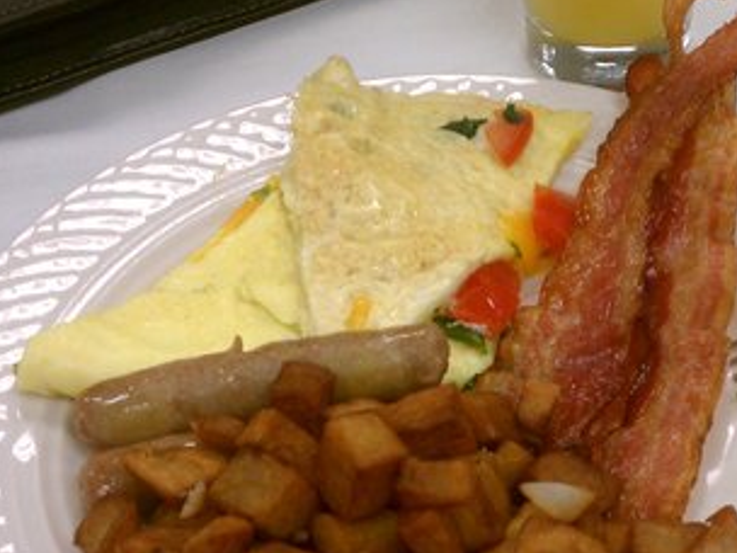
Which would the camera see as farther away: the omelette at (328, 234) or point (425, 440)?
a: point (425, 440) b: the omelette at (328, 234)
b
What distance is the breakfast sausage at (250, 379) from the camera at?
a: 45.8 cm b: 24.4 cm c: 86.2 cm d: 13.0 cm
a
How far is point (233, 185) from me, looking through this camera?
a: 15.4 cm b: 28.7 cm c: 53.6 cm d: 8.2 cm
c
